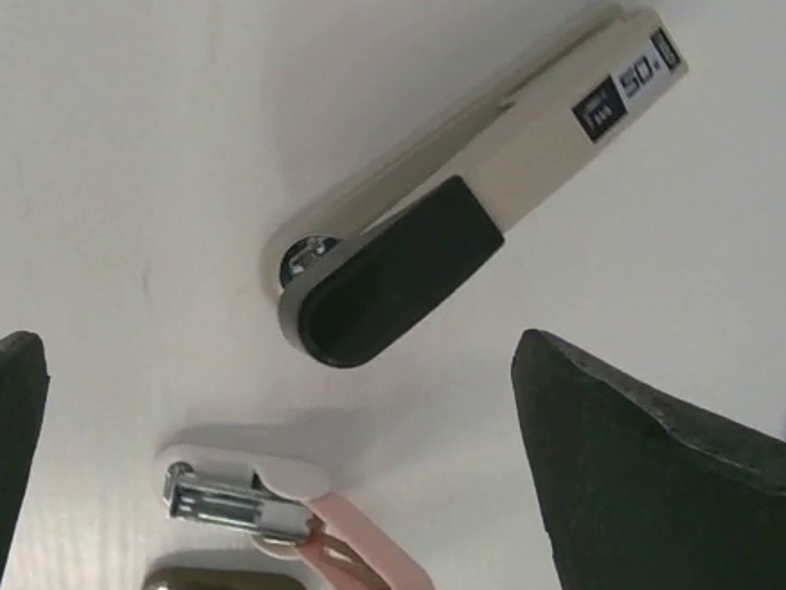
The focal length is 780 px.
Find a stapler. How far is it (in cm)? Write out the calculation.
Position in the image: (391, 241)
Opposite edges: (282, 328), (662, 28)
Span in pixels = √((662 - 282)² + (328 - 28)²) = 484 px
Physical span ≈ 14.5 cm
Distance = focal length · physical span / span in pixels = 780 · 14.5 / 484 = 23.4 cm
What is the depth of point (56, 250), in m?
0.272
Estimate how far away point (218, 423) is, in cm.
29.1
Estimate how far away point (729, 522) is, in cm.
7.8
